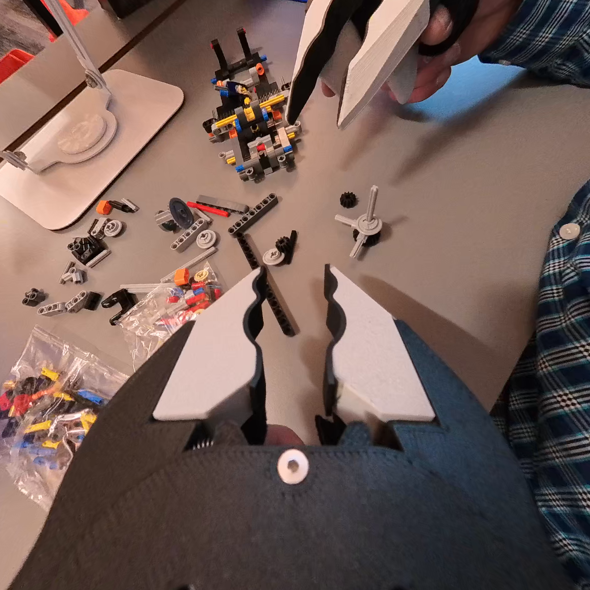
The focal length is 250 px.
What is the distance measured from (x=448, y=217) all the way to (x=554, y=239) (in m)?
0.066

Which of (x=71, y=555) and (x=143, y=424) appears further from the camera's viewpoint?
(x=143, y=424)

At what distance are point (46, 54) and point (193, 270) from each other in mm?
515

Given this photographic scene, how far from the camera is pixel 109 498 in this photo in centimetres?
4.8

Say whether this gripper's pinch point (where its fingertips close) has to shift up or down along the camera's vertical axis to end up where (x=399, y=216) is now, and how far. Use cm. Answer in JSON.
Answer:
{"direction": "up", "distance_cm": 5.0}

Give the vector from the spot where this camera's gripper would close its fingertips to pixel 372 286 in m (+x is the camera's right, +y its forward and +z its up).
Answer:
(0.059, 0.038, -0.009)

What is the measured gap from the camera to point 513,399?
16.6cm

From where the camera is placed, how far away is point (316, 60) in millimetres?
157

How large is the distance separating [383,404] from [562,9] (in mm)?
308

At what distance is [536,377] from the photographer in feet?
0.512

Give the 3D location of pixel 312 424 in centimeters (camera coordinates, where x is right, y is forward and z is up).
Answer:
(1.1, 16.6, -8.6)

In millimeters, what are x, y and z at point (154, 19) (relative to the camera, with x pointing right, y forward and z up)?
(-216, 381, 424)

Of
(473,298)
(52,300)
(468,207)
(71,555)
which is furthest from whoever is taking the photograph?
(52,300)

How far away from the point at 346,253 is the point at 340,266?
0.013 meters

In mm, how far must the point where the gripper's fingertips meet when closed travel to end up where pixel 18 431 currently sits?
241

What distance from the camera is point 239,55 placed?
314 millimetres

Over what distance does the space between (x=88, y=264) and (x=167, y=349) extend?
227 mm

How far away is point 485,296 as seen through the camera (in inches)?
6.84

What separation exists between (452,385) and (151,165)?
33.6 cm

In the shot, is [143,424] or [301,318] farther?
[301,318]

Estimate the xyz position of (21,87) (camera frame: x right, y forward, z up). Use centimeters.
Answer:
(-41.9, 37.9, 31.7)

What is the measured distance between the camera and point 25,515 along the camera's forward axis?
0.176 metres

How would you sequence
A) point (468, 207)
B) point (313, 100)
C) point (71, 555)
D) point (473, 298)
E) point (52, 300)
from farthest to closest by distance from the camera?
point (313, 100), point (52, 300), point (468, 207), point (473, 298), point (71, 555)

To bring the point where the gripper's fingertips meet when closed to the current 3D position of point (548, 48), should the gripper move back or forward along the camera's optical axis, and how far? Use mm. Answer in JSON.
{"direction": "forward", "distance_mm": 42}

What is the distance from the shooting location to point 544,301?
15.1 cm

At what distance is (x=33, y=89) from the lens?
37.2 centimetres
